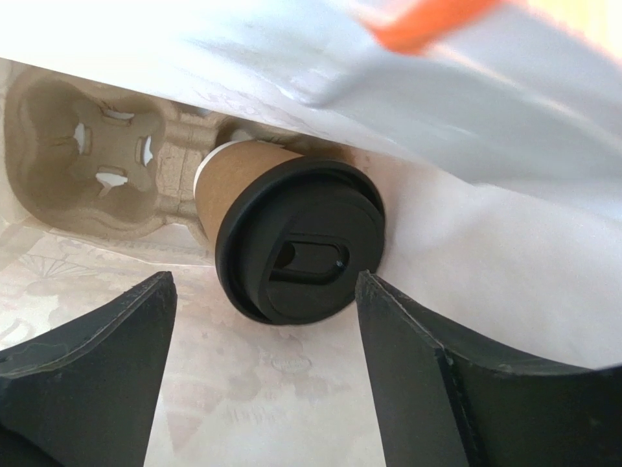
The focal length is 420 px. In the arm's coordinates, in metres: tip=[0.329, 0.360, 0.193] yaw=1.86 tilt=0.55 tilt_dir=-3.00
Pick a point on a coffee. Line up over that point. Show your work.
Coffee: pixel (291, 243)
Spot straight below the gripper: (259, 245)
Offset right in the picture ~ 0.014 m
Offset up in the picture ~ -0.001 m
Picture right, in the arm's axes = (cos(yaw), sin(yaw)) = (cos(1.86), sin(1.86)) = (-0.285, 0.958)
Picture up, in the arm's axes = (-sin(yaw), cos(yaw)) = (-0.958, -0.285)
Move = offset right * picture right + offset up * picture up = 0.014 * (-0.285, 0.958) + (-0.001) * (-0.958, -0.285) = (-0.003, 0.014) m
New position = tip + move = (0.329, 0.360) + (-0.003, 0.014) = (0.326, 0.374) m
Distance to move = sqrt((-0.003)**2 + 0.014**2) = 0.014 m
Lined up before moving (within 0.02 m)? 0.014 < 0.02, so yes
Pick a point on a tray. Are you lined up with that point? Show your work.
Tray: pixel (86, 161)
Spot straight below the gripper: (259, 245)
Offset right in the picture ~ -0.117 m
Offset up in the picture ~ 0.015 m
Picture right, in the arm's axes = (cos(yaw), sin(yaw)) = (cos(1.86), sin(1.86)) = (-0.285, 0.958)
Picture up, in the arm's axes = (-sin(yaw), cos(yaw)) = (-0.958, -0.285)
Move = offset right * picture right + offset up * picture up = -0.117 * (-0.285, 0.958) + 0.015 * (-0.958, -0.285) = (0.019, -0.116) m
New position = tip + move = (0.329, 0.360) + (0.019, -0.116) = (0.348, 0.244) m
Distance to move = sqrt(0.019**2 + (-0.116)**2) = 0.118 m
Lined up (within 0.02 m)? 0.118 >= 0.02, so no
